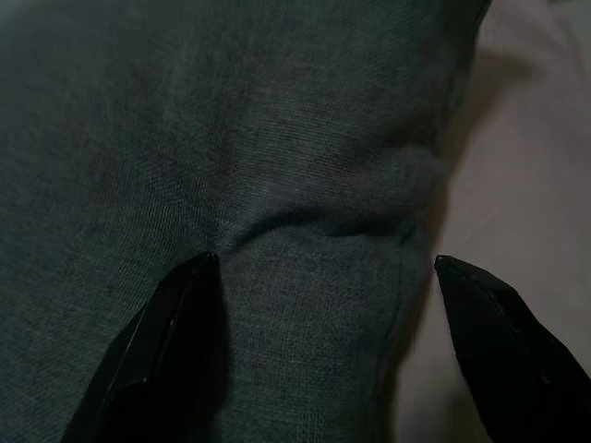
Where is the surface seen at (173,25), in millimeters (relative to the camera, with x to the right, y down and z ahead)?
(-39, -60, 117)

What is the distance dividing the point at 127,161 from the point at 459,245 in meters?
0.124

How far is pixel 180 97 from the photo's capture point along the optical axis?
0.110 meters

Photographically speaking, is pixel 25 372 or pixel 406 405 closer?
pixel 25 372

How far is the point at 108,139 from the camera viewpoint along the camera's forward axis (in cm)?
10.5

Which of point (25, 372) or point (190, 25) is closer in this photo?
point (25, 372)

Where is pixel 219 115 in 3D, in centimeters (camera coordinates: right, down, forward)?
(-2.2, -2.9, 10.9)

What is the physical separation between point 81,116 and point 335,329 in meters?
0.093

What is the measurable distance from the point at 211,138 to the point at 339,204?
0.042 metres

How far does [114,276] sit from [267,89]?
0.068 meters

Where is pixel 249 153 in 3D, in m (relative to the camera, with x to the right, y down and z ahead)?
(-0.013, -0.018, 0.107)

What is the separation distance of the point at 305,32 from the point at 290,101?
0.081ft

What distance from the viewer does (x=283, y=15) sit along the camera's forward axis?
4.56 inches

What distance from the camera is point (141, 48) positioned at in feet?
0.376

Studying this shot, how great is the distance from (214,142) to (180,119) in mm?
12

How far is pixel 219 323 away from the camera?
97 mm

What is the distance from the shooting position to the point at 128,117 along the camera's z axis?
0.351 ft

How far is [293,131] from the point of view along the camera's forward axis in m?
0.105

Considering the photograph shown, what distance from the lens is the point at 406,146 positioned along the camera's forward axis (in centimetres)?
11.5

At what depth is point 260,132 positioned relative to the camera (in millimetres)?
107
